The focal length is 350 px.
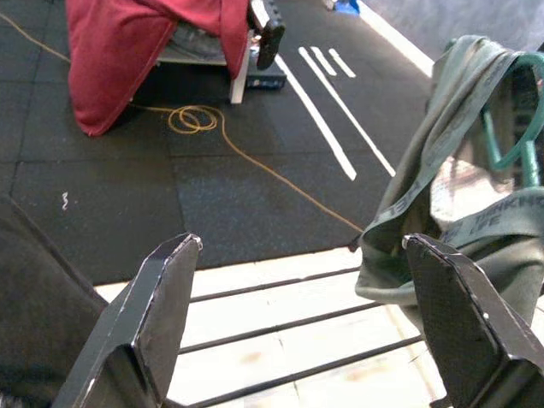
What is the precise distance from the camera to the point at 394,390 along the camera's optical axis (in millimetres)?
866

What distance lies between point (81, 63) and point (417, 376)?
1285 mm

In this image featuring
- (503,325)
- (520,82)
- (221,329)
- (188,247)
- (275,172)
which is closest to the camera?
(503,325)

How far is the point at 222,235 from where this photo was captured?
40.08 inches

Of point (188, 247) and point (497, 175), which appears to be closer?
point (188, 247)

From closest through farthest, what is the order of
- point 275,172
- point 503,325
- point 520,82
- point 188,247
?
point 503,325 < point 188,247 < point 520,82 < point 275,172

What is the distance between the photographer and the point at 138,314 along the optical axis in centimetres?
7.0

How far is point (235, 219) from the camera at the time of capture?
106.7 centimetres

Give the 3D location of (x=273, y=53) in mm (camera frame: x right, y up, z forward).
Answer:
(5, 499, 1149)

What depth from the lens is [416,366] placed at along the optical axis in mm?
913

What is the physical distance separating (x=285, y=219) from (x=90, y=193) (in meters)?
0.580

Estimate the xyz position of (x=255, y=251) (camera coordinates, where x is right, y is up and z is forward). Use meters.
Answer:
(-0.047, -0.139, 1.013)

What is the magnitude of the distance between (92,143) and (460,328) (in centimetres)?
122.6

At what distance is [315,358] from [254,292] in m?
0.228

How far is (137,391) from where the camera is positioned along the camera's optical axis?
0.072 m

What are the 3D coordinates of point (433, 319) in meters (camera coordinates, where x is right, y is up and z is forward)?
(0.043, -0.030, 0.091)

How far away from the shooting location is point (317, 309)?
95.4 centimetres

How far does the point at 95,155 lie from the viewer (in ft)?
3.558

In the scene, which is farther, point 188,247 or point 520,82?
point 520,82

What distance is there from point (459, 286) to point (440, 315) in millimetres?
12

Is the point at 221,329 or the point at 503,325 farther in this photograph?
the point at 221,329

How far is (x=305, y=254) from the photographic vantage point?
105.6cm

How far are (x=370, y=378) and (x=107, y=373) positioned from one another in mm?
951
